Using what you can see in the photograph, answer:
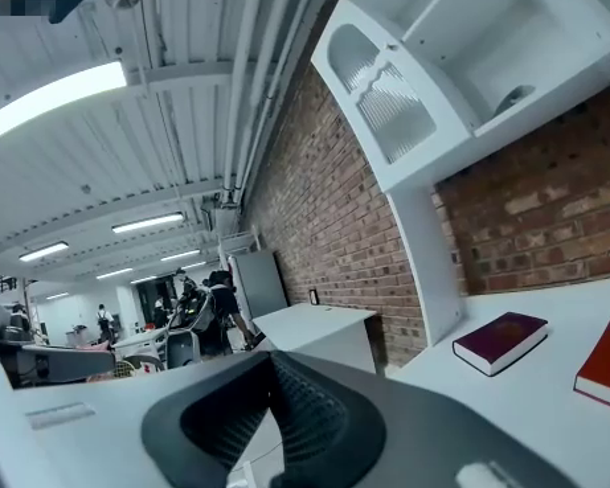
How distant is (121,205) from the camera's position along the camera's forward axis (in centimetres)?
222.6

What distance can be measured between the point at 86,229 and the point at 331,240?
3.933 m

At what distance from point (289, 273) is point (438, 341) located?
190.3cm

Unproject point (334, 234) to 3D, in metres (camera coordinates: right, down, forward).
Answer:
(0.207, -0.066, 1.422)

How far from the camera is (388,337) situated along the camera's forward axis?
3.667ft

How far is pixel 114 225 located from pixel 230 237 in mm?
1978

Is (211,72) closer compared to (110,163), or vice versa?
(211,72)

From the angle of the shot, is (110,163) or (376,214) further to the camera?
(110,163)

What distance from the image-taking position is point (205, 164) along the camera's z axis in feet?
8.153

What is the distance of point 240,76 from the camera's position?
1.136 meters

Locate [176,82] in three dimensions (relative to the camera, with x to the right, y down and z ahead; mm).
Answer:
(-905, -1245, 1077)

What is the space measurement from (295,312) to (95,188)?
3.034 meters

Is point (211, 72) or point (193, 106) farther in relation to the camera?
point (193, 106)

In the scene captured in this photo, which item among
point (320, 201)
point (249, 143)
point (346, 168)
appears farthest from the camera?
point (249, 143)

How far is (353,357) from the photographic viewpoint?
1.035 m

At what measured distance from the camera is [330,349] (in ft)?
3.248

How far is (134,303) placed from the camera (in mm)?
3314

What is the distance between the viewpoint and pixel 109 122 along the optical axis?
116.3cm

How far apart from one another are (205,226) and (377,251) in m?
3.730

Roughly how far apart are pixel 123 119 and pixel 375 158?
2190mm

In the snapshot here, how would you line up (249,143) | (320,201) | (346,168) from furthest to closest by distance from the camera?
(249,143) > (320,201) > (346,168)

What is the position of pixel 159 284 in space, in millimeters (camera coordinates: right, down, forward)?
(-3221, 906, 3662)

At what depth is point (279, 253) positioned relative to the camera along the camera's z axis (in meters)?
2.484
